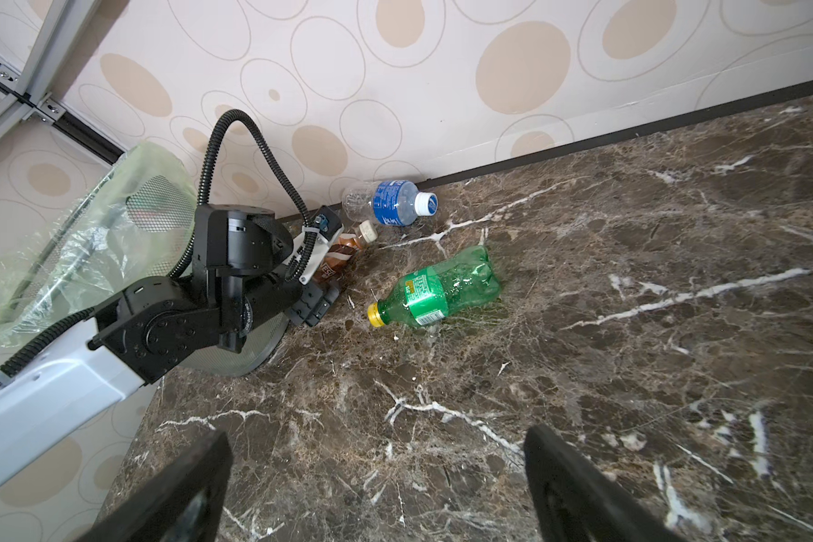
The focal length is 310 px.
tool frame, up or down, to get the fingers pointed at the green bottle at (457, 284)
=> Down.
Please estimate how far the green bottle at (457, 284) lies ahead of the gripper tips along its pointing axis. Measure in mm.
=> 225 millimeters.
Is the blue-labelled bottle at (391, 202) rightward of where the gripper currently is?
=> Yes.
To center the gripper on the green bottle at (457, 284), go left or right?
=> Right.
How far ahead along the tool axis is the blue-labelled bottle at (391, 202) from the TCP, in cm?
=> 37.2 centimeters.
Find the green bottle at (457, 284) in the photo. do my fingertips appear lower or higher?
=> Lower.
